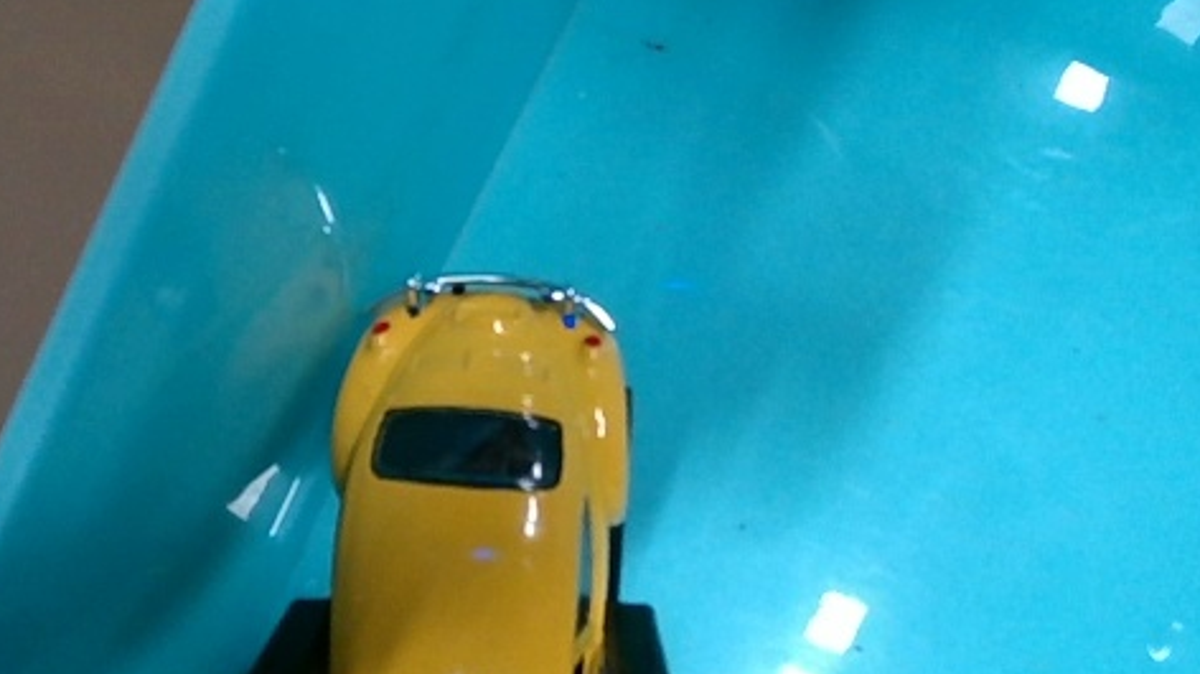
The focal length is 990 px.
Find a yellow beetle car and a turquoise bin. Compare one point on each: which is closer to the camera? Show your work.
Yellow beetle car: pixel (479, 438), depth: about 14.0 cm
Turquoise bin: pixel (886, 36), depth: about 17.5 cm
Depths: 14.0 < 17.5
Closer: yellow beetle car
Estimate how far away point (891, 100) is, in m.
0.18
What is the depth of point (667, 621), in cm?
18.7
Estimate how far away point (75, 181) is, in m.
0.20
